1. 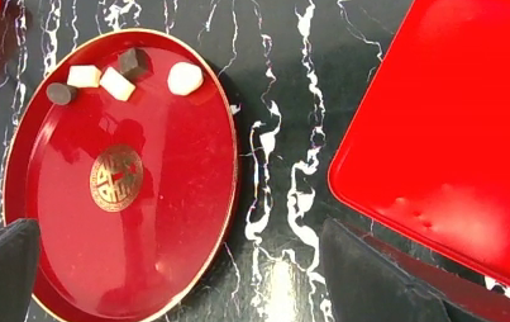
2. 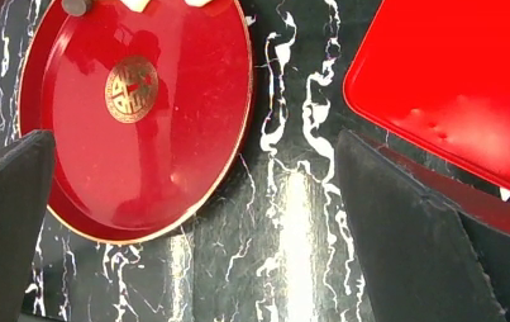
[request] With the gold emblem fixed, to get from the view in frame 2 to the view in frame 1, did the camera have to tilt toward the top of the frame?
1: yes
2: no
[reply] 1
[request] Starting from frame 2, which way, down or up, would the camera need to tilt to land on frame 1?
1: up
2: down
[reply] 1
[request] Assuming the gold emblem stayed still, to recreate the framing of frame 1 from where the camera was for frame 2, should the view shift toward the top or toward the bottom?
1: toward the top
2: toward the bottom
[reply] 1
